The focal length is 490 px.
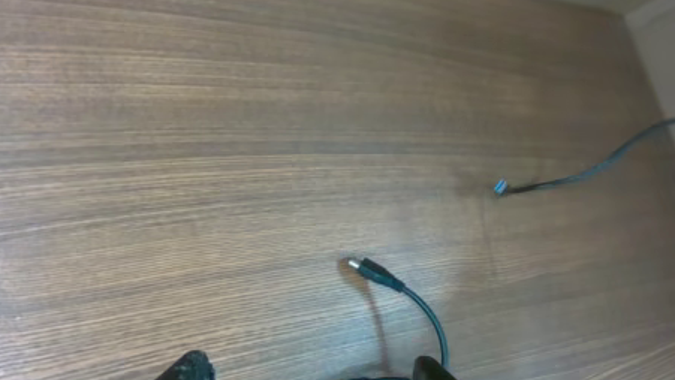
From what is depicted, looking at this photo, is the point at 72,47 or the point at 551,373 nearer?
the point at 72,47

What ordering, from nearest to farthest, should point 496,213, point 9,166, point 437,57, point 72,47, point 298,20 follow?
1. point 9,166
2. point 72,47
3. point 298,20
4. point 496,213
5. point 437,57

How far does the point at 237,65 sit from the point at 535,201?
1.224 feet

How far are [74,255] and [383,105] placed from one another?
0.322 metres

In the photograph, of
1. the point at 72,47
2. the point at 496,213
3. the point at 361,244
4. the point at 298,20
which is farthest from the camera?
the point at 496,213

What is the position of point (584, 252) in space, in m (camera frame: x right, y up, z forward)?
(0.298, -0.075, 0.593)

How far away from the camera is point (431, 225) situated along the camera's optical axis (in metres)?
0.489

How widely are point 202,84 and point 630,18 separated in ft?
2.486

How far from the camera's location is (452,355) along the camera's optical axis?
17.72 inches

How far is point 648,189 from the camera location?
0.709 m

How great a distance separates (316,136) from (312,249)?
0.107 m

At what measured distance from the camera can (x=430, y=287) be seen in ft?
1.516

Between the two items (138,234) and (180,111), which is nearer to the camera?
(138,234)

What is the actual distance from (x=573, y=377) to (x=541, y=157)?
25.7 cm

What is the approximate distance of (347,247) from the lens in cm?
43.2

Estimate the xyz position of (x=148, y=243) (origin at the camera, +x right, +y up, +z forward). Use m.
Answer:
(-0.138, -0.039, 0.349)

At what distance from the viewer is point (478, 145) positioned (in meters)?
0.560

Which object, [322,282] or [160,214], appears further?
[322,282]

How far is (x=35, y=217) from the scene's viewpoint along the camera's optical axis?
31.8 cm

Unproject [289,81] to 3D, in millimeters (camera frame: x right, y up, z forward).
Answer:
(-45, 102, 459)

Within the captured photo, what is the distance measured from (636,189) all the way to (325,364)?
21.52 inches

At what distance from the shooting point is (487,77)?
0.607 meters

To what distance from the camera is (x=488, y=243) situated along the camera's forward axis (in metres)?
0.519
